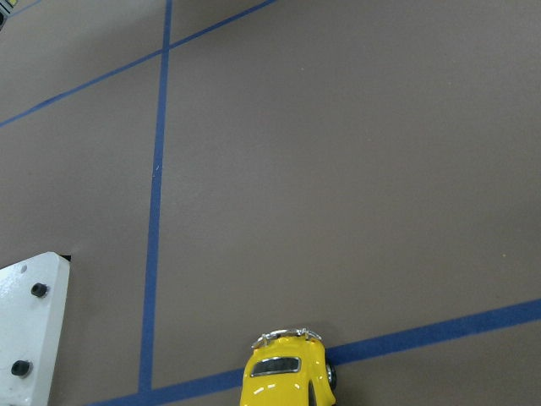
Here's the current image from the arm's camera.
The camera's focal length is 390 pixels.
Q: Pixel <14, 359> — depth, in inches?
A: I'd say 11.3 inches.
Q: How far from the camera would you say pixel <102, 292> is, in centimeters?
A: 30.6 centimeters from the camera.
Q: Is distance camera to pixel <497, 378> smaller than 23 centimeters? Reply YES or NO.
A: YES.
